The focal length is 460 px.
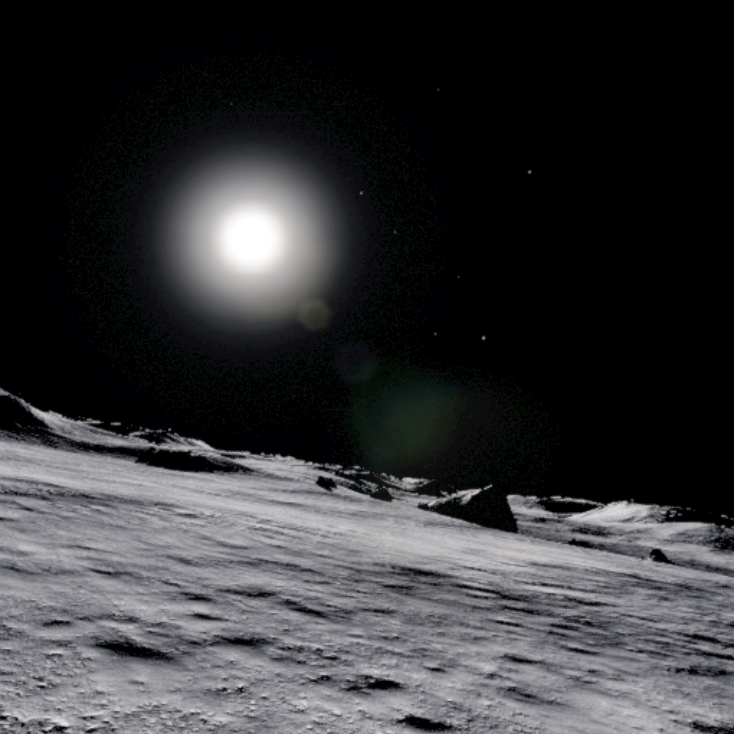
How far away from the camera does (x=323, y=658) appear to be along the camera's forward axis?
7.37 metres

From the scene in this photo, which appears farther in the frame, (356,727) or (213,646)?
(213,646)

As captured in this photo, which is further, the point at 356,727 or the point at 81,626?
the point at 81,626

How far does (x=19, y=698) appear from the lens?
184 inches

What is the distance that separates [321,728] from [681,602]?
2246cm

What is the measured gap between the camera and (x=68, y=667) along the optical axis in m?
5.51

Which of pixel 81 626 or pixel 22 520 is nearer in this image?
pixel 81 626

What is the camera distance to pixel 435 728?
5.89m

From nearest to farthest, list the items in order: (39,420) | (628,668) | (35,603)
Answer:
(35,603) < (628,668) < (39,420)

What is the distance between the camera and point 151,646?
652cm

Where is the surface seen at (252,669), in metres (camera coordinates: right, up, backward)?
(-1.59, -4.12, -6.46)

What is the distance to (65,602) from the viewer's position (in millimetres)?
7487

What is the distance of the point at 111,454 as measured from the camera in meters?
57.5

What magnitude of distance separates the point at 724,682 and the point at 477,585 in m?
6.96

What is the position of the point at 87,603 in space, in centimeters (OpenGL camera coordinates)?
(-470, -395, -762)

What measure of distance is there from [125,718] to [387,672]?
3913mm

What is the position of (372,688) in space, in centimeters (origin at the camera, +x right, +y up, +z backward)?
(2, -440, -665)

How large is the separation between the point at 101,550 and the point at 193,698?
291 inches

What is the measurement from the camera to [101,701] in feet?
16.2

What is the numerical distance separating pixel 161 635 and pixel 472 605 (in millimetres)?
8908

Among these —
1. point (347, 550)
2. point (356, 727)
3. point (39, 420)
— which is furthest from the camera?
point (39, 420)

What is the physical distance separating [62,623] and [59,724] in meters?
2.75

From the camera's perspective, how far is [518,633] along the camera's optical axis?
11188 mm
